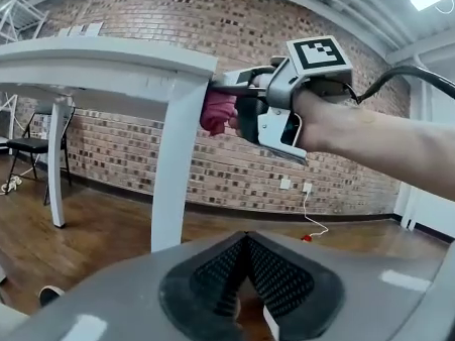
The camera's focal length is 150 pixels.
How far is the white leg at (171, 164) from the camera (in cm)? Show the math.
True size ~ 4.8 cm
Edge pixels: (158, 162), (189, 168)
Size in the image = sqrt((189 - 158)**2 + (168 - 162)**2) = 32 px
Depth = focal length * true size / size in the image = 150 * 4.8 / 32 = 22.5 cm
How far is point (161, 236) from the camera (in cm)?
22.5
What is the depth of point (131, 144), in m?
1.14
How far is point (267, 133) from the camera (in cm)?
17.4
